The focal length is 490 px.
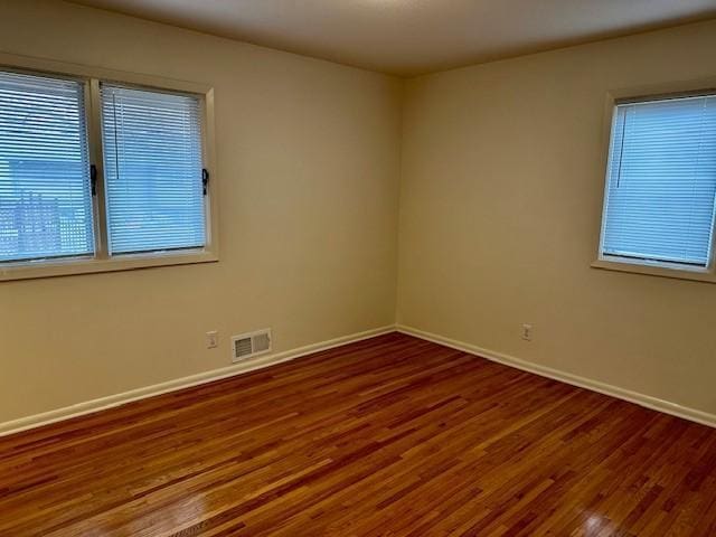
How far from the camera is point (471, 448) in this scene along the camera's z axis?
9.20 feet

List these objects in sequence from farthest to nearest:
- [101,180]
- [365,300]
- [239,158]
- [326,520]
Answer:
[365,300], [239,158], [101,180], [326,520]

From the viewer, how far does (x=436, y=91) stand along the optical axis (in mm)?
4418

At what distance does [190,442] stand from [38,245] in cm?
148

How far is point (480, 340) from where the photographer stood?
4.34 meters

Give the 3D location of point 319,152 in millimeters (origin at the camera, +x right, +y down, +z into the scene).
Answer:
(-327, -980, 4145)

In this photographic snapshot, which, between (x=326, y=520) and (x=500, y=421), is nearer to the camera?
(x=326, y=520)

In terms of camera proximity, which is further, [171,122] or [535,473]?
[171,122]

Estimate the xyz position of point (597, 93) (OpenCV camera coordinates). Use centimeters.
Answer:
(167, -122, 342)

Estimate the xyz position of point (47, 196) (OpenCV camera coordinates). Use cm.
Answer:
(-184, -43, 291)

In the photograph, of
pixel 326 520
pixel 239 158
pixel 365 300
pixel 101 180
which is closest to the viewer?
pixel 326 520

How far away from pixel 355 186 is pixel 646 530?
10.7ft

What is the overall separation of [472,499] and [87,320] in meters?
2.52

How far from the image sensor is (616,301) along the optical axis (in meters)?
3.47

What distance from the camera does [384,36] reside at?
11.0 feet

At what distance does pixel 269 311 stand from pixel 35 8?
2461mm

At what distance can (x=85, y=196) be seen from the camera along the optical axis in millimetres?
3035

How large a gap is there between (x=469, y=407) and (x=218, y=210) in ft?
7.40

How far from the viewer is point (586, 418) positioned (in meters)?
3.19

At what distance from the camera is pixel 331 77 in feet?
13.5

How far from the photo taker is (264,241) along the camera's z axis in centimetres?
390

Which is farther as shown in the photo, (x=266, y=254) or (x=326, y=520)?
(x=266, y=254)

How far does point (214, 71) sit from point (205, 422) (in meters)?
2.38
